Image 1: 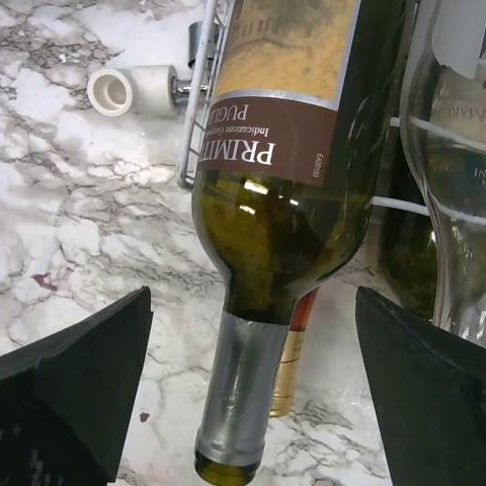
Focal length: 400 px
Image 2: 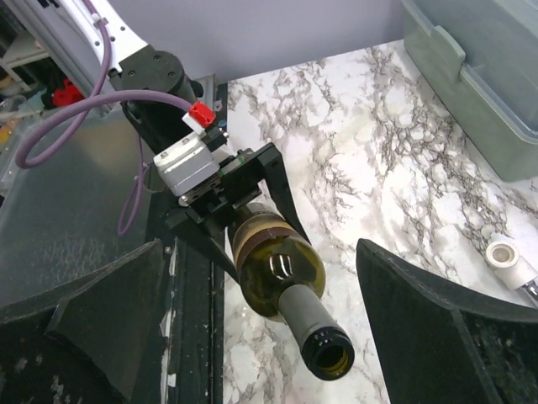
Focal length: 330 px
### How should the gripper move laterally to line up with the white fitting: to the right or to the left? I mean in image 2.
right

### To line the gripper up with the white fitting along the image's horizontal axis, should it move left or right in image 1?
left

